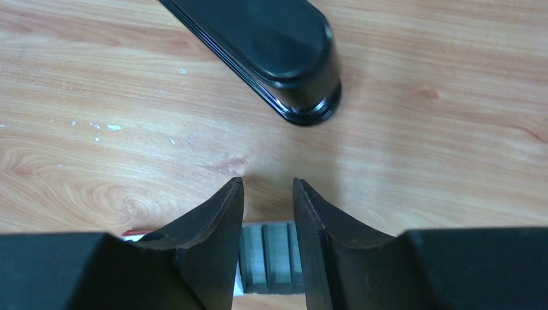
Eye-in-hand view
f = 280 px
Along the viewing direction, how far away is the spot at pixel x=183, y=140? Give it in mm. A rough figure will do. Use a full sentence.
The spot at pixel x=183, y=140 has a depth from the camera of 160 mm.
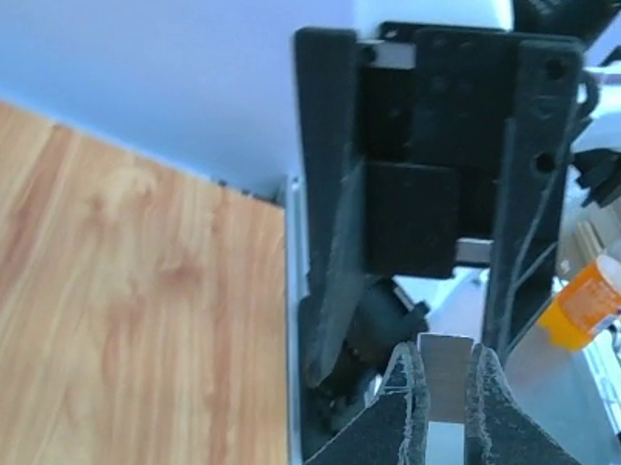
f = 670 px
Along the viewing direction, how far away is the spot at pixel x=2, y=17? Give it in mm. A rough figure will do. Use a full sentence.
The spot at pixel x=2, y=17 has a depth from the camera of 744 mm.
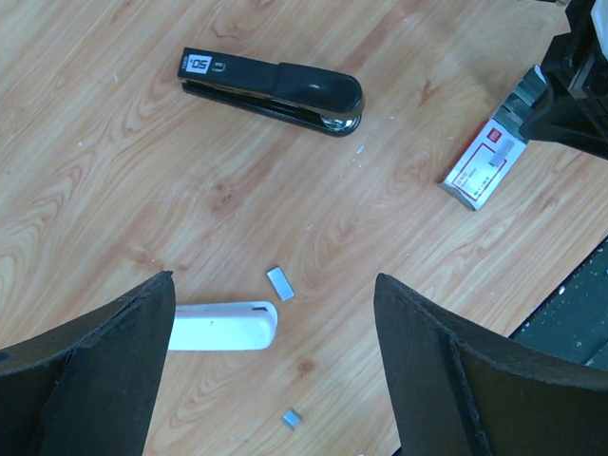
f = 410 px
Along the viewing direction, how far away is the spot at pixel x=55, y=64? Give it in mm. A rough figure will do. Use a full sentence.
The spot at pixel x=55, y=64 has a depth from the camera of 339 mm.
